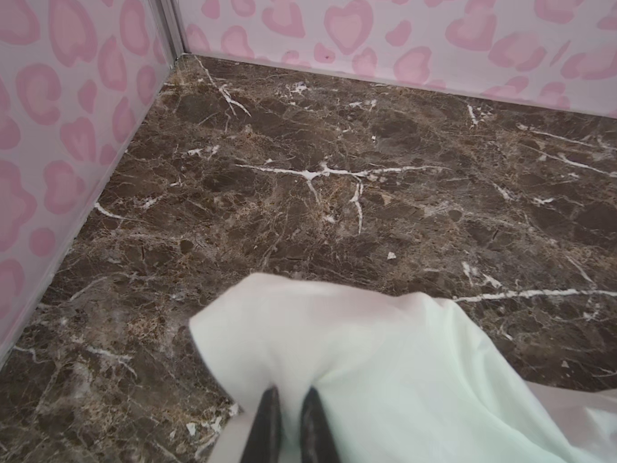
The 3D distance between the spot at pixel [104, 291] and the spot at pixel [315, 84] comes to 403 mm.
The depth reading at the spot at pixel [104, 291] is 311 mm.
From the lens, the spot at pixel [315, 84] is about 487 mm away.
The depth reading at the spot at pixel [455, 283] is 345 mm.
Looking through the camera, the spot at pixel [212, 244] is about 346 mm away.
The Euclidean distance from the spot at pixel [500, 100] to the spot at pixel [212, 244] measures 484 mm.
